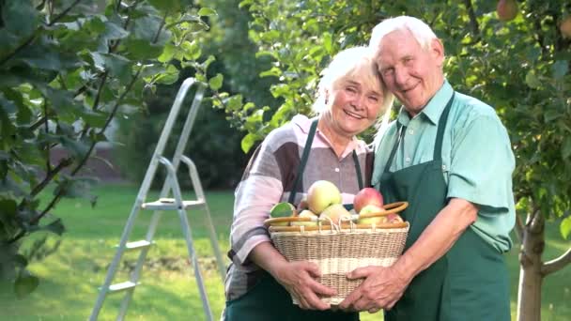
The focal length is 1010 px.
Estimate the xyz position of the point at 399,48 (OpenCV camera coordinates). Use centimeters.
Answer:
(32, -31, 282)

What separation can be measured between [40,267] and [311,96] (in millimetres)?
6539

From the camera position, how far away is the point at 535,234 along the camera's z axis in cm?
514

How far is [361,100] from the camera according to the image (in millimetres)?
2934

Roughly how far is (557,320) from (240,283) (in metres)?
5.53

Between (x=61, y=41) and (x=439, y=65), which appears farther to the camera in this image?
(x=439, y=65)

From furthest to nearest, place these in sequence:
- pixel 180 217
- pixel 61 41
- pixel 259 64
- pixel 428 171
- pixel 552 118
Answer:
pixel 259 64
pixel 180 217
pixel 552 118
pixel 428 171
pixel 61 41

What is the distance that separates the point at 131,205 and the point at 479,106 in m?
14.6

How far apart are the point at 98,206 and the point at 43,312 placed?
879 cm

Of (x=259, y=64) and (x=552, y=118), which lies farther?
(x=259, y=64)

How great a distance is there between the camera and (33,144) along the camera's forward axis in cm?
169

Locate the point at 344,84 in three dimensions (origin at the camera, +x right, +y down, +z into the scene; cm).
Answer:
(17, -22, 295)

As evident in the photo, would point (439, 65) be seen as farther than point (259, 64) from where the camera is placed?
No

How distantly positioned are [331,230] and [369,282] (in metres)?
0.20

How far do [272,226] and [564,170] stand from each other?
2.00 metres

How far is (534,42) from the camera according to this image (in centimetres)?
470

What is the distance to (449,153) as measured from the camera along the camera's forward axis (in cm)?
275

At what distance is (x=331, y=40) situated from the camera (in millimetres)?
4699

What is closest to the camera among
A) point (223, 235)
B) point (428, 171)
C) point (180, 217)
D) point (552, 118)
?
point (428, 171)

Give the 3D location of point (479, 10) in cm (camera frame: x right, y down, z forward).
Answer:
(90, -69, 466)

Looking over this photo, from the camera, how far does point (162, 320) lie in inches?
308

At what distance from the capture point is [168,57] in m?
2.14

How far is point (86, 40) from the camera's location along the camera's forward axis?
5.11 ft
